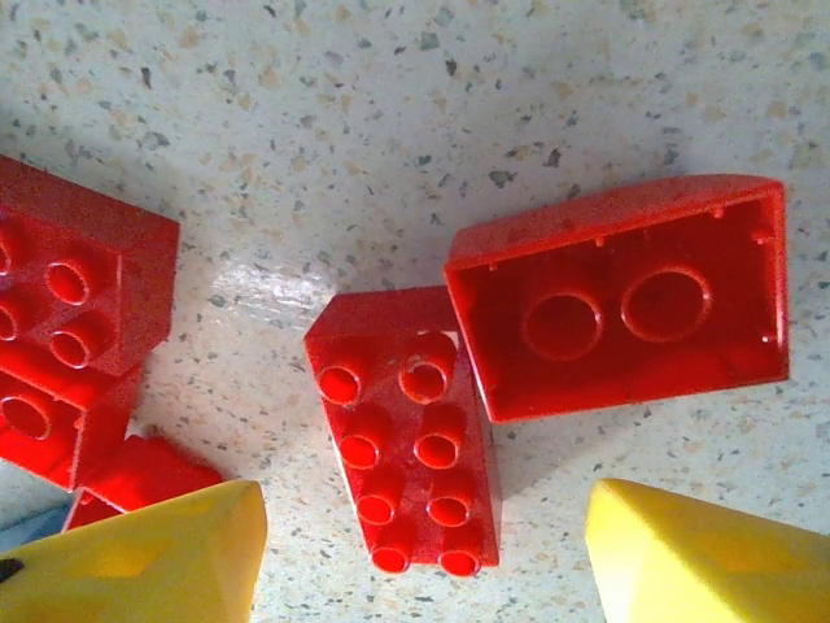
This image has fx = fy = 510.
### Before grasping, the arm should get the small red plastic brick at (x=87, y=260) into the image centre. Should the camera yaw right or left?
Left.

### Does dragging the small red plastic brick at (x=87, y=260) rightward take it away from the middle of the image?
No.

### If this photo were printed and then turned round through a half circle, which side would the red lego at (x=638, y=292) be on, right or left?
Left.

